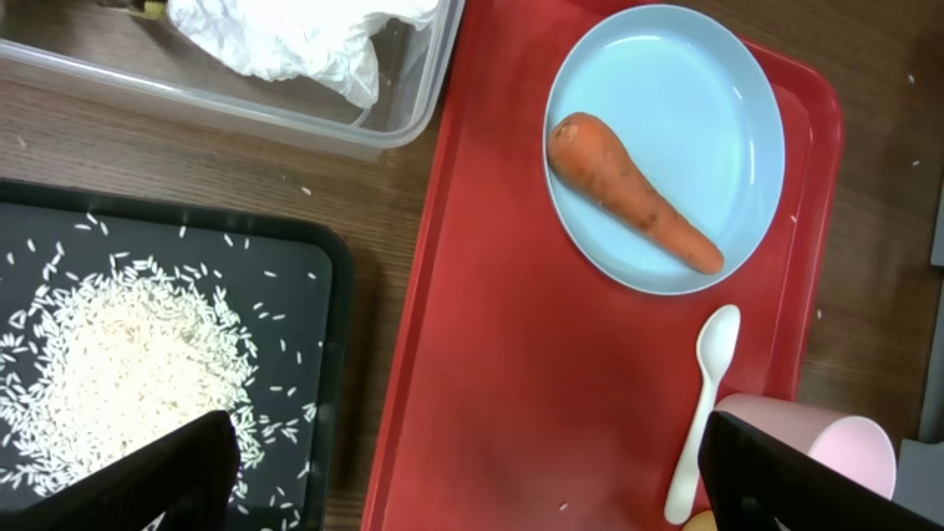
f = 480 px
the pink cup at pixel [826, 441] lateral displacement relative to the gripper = 20.0 cm to the right
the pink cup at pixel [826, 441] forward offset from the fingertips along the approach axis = 12.6 cm
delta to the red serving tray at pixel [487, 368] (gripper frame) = 0.9 cm to the right; 11.4 cm down; 16.8 cm forward
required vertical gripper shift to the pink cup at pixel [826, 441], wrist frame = 13.3 cm down
